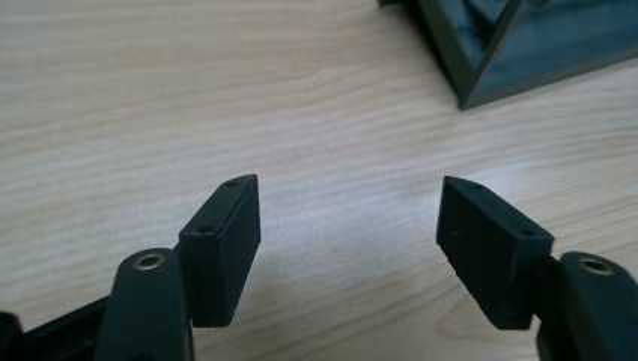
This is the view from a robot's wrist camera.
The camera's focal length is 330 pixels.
**Report the depth value at pixel column 554, row 265. Tell me briefly.**
The camera is 0.066 m from pixel column 554, row 265.

**What's the depth to pixel column 148, row 160? Tell me briefly.**
Its depth is about 0.140 m.

**i need the depth for pixel column 408, row 229
Tell me briefly.**
Somewhere near 0.133 m.

**Say the depth of pixel column 373, row 289. Tell me briefly.**
Depth: 0.121 m.

**please estimate depth for pixel column 452, row 316
Tell me briefly.**
The depth is 0.118 m.

**How far apart are pixel column 376, row 86 and pixel column 521, row 304 in real space, point to point? Tell me briefly.**
About 0.126 m, straight-line.

**What's the distance to pixel column 376, row 86 from the camera position? Tell me briefly.**
0.169 m or so.

